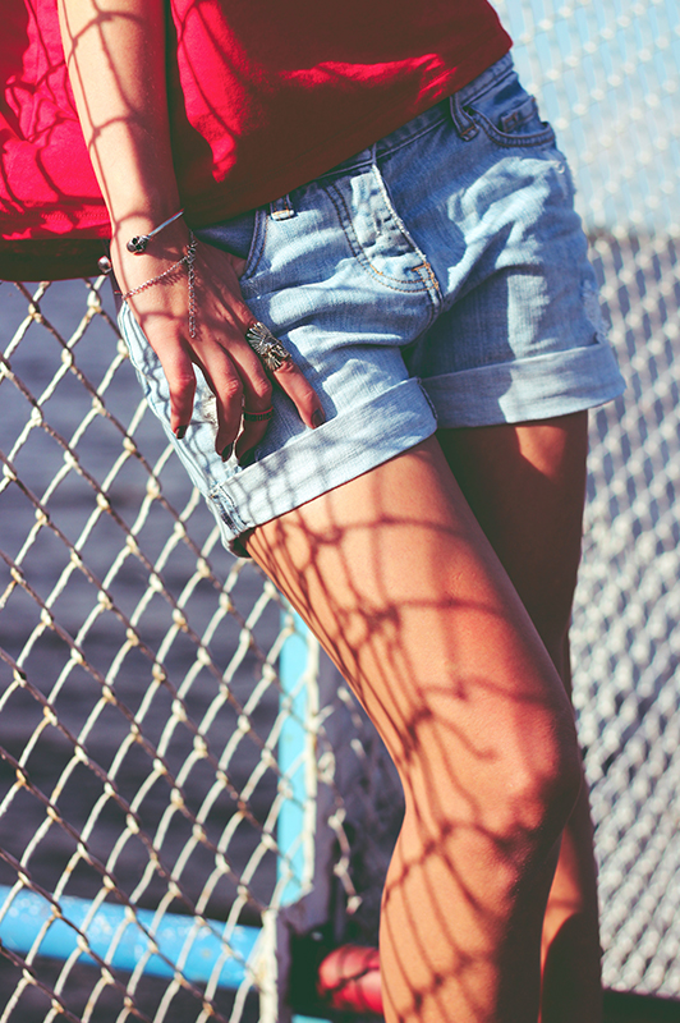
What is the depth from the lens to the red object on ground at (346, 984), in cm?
228.7
